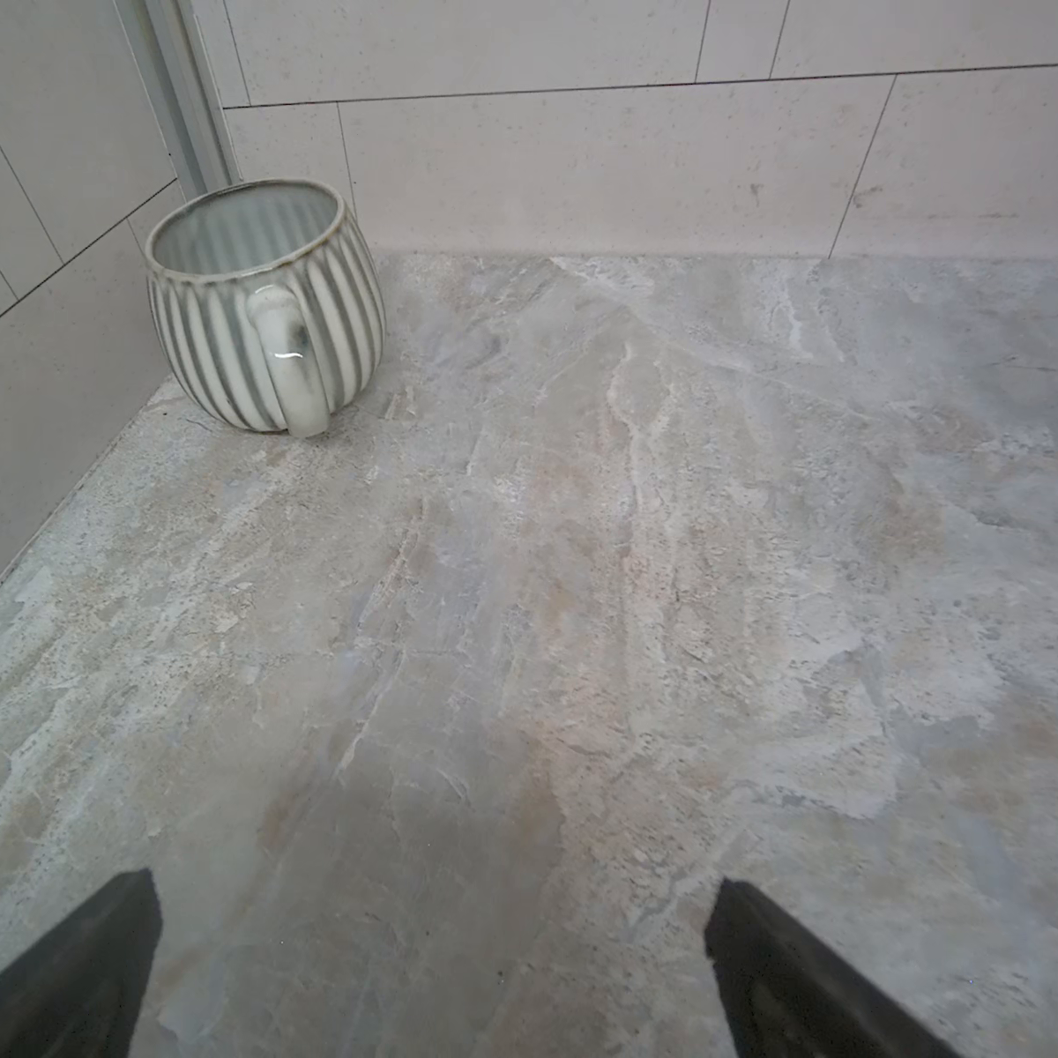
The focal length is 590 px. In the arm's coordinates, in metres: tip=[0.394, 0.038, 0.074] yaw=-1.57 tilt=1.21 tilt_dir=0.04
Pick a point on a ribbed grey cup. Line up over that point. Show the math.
Ribbed grey cup: pixel (265, 292)
Going straight down, the gripper lands at: (468, 969)
Gap right in the picture ≈ -0.062 m
Gap up in the picture ≈ 0.183 m
Picture right, in the arm's axes = (cos(yaw), sin(yaw)) = (cos(-1.57), sin(-1.57)) = (0.001, -1.000)
Picture up, in the arm's axes = (-sin(yaw), cos(yaw)) = (1.000, 0.001)
Move = gap right · picture right + gap up · picture up = -0.062 · (0.001, -1.000) + 0.183 · (1.000, 0.001) = (0.183, 0.062) m
New position = tip + move = (0.394, 0.038) + (0.183, 0.062) = (0.577, 0.100) m
Length of the move = √(0.183² + 0.062²) = 0.193 m
Lined up already (within 0.02 m)? 0.193 ≥ 0.02, so no
